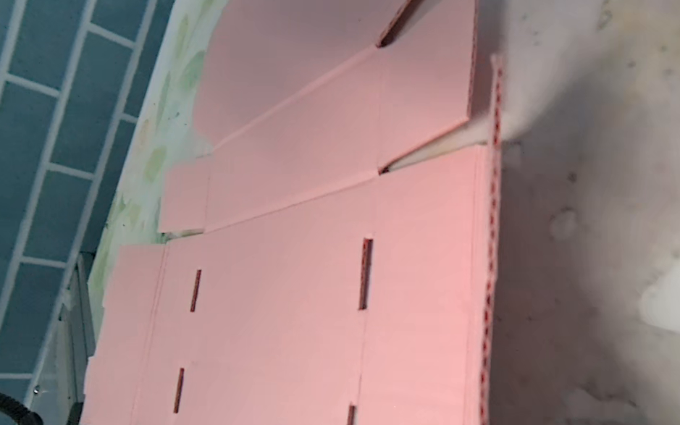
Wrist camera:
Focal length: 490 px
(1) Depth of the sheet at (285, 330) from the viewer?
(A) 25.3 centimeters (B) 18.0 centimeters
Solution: (B)
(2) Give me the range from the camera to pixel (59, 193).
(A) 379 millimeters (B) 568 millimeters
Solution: (B)
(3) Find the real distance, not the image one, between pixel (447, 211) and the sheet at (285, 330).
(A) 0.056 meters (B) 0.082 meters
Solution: (B)
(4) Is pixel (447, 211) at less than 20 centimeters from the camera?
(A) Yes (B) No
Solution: (A)
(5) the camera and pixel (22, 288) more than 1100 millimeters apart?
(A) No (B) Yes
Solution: (A)
